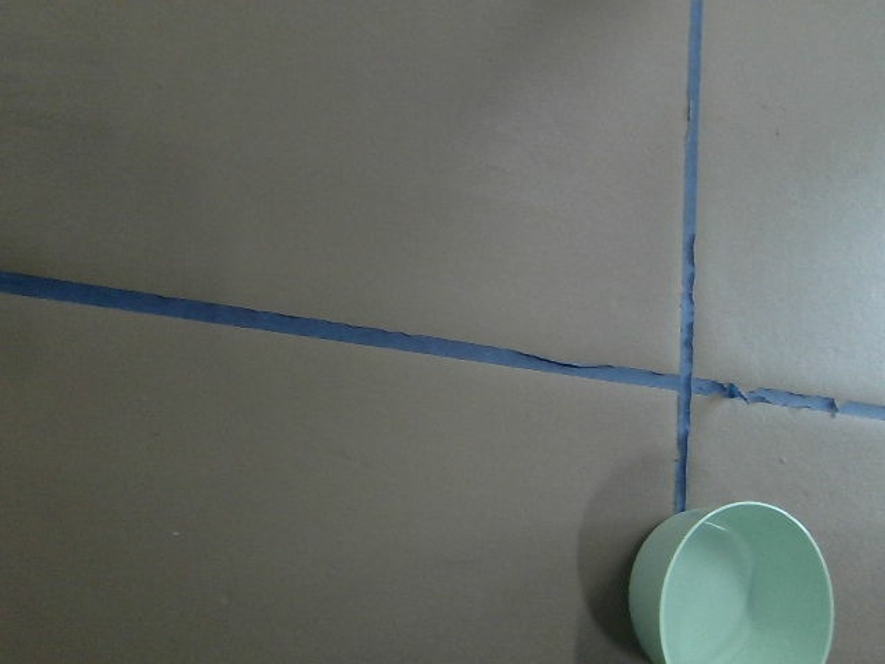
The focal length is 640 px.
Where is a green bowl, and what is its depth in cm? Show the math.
Position in the image: (729, 581)
Endpoints: (631, 583), (830, 583)
Size in pixels = 830 − 631 = 199 px
Real size ≈ 11.7 cm
Depth = focal length × real size ÷ size in pixels = 640 × 11.7 ÷ 199 = 37.6 cm
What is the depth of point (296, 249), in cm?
33.9
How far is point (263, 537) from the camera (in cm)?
31.8
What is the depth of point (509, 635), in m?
0.353
